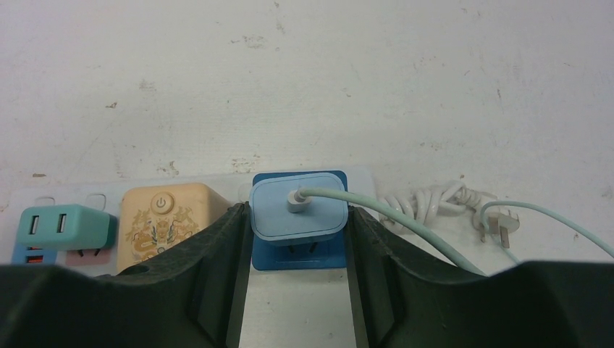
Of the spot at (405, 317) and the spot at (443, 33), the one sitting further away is the spot at (443, 33).
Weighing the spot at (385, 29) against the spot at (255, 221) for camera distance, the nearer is the spot at (255, 221).
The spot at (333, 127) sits 306 millimetres from the camera.
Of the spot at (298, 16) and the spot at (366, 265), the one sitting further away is the spot at (298, 16).
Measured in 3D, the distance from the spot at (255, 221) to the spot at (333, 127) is 190 millimetres.
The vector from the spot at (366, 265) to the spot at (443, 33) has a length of 329 millimetres.
